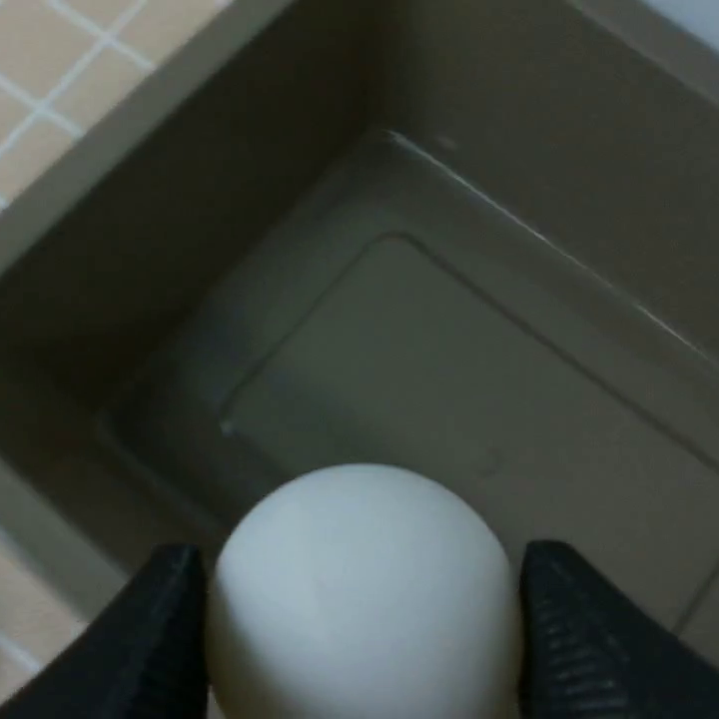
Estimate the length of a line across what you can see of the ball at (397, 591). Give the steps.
True size ≈ 3.6 cm
Edges: (211, 591), (515, 591)
Size in the image = 515 − 211 = 304 px
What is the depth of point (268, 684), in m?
0.095
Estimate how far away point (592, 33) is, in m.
0.280
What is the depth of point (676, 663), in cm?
8.4
